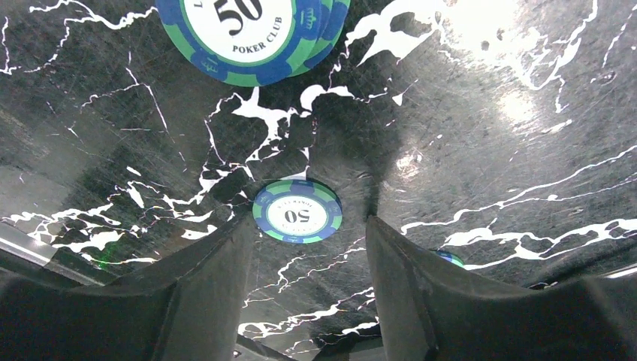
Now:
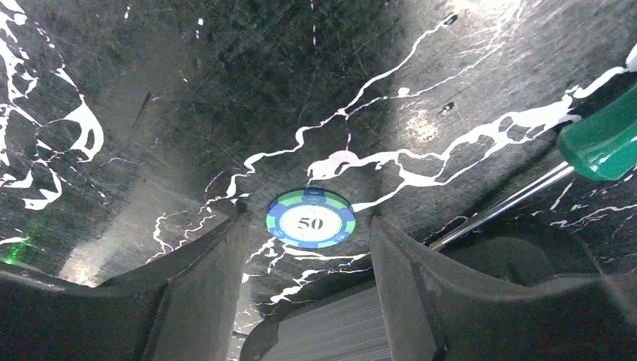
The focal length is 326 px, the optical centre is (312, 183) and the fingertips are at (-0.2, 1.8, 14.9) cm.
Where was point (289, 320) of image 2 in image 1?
[360, 352]
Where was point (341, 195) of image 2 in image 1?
[461, 258]
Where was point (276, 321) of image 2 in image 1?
[344, 351]
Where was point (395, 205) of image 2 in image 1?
[497, 269]
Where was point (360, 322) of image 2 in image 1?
out of view
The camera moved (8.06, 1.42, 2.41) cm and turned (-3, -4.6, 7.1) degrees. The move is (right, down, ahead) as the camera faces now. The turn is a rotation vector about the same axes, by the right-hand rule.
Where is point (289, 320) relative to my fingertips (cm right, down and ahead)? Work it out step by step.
In image 1: (360, 352)
Lens distortion: small
With the camera's turn undone = (360, 352) rotated by (3, 4.6, -7.1) degrees = (405, 325)
Disparity in x = 405 − 289 = 116 px
Pixels from centre = 405 − 312 = 93 px
Depth = (focal length × move right − pixels from centre × move ahead) / disparity = (326 × 8.06 − 93 × 2.41) / 116 = (2627.56 − 224.13) / 116 = 2403.43 / 116 = 20.7 cm
Right of the camera = (x − centre x) × depth / focal length = (289 − 312) × 20.7 / 326 = -1.5 cm
Down from the camera = (y − centre y) × depth / focal length = (320 − 183) × 20.7 / 326 = 8.7 cm
From the fingertips = (right, down, depth) − fingertips = (-1.5, 8.7, 20.7) − (-0.2, 1.8, 14.9) = (-1.3, 6.9, 5.8) cm
Between the fingers? no
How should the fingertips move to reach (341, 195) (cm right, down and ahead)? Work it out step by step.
In image 1: (461, 258)
Lens distortion: small
With the camera's turn undone = (461, 258) rotated by (3, 4.6, -7.1) degrees = (500, 222)
Disparity in x = 500 − 341 = 159 px
Pixels from centre = 500 − 312 = 188 px
Depth = (focal length × move right − pixels from centre × move ahead) / disparity = (326 × 8.06 − 188 × 2.41) / 159 = (2627.56 − 453.08) / 159 = 2174.48 / 159 = 13.7 cm
Right of the camera = (x − centre x) × depth / focal length = (341 − 312) × 13.7 / 326 = 1.2 cm
Down from the camera = (y − centre y) × depth / focal length = (195 − 183) × 13.7 / 326 = 0.5 cm
From the fingertips = (right, down, depth) − fingertips = (1.2, 0.5, 13.7) − (-0.2, 1.8, 14.9) = (1.4, -1.3, -1.2) cm
Between the fingers? maybe
